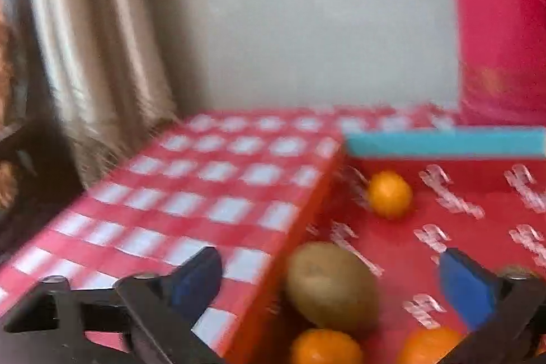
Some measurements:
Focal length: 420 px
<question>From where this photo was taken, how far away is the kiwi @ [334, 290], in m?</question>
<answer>Close to 0.198 m.</answer>
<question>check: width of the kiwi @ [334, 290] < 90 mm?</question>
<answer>yep</answer>
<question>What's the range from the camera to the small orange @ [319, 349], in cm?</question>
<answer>It's 18.3 cm away.</answer>
